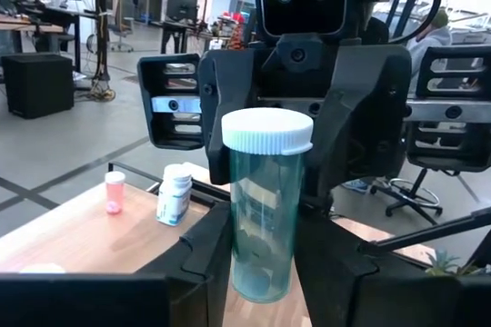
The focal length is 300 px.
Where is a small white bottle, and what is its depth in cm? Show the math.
Pixel: (175, 186)
Opposite edges: (170, 224), (178, 165)
Size in pixels = sqrt((178 - 170)**2 + (224 - 165)**2) = 60 px
Real size ~ 9.0 cm
Depth = focal length * real size / size in pixels = 300 * 9.0 / 60 = 45.0 cm
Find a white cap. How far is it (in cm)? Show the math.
Pixel: (262, 131)
Opposite edges: (222, 131), (312, 131)
Size in pixels = 312 - 222 = 90 px
Real size ~ 2.6 cm
Depth = focal length * real size / size in pixels = 300 * 2.6 / 90 = 8.7 cm
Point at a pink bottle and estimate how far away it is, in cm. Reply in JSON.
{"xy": [115, 177], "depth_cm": 42.6}
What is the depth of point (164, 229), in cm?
42.7
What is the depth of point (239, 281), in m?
0.102
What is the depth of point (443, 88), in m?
0.144
